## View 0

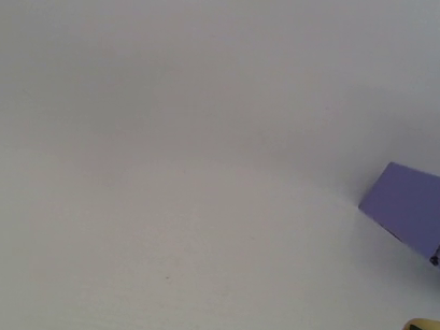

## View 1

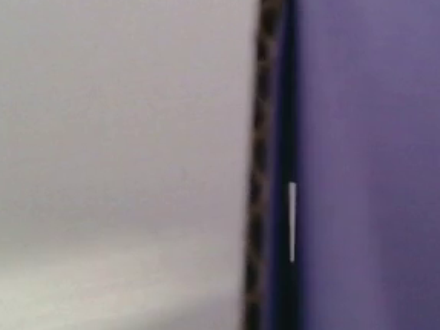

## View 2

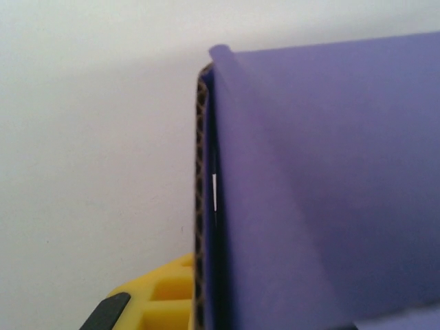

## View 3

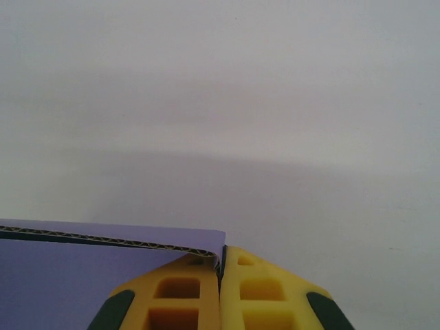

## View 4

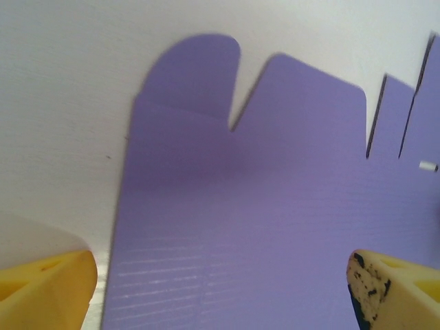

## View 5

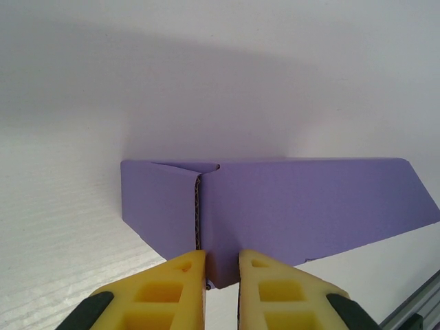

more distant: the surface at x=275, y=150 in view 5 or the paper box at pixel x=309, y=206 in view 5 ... the surface at x=275, y=150 in view 5
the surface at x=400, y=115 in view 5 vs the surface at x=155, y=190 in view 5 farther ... the surface at x=400, y=115 in view 5
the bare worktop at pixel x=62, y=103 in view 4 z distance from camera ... 8.0 centimeters
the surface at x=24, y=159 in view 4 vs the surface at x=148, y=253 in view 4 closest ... the surface at x=24, y=159 in view 4
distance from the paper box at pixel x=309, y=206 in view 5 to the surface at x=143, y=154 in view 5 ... 11.0 centimeters
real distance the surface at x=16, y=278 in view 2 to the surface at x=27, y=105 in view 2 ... 8.1 centimeters
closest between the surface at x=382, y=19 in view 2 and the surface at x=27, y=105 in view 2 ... the surface at x=27, y=105 in view 2
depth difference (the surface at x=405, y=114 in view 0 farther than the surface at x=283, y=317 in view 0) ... 7.5 centimeters
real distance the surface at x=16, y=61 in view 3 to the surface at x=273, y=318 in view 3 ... 48.0 centimeters
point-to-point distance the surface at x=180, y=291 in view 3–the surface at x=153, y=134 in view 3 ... 21.8 centimeters
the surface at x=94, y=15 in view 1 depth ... 16.7 centimeters
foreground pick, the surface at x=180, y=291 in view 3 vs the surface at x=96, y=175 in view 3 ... the surface at x=180, y=291 in view 3
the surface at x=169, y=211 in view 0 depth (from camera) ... 26.5 centimeters
